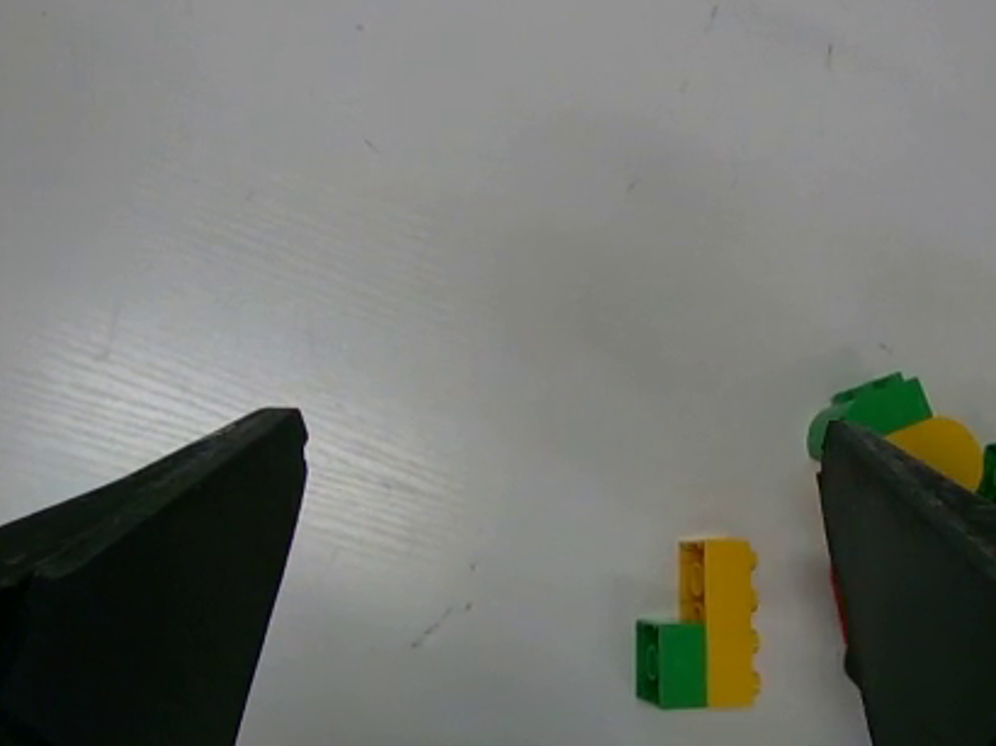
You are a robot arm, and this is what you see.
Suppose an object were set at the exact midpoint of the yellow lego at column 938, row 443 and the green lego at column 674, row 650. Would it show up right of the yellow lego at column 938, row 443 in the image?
No.
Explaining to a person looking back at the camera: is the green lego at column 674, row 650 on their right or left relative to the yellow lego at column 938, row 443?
Right.
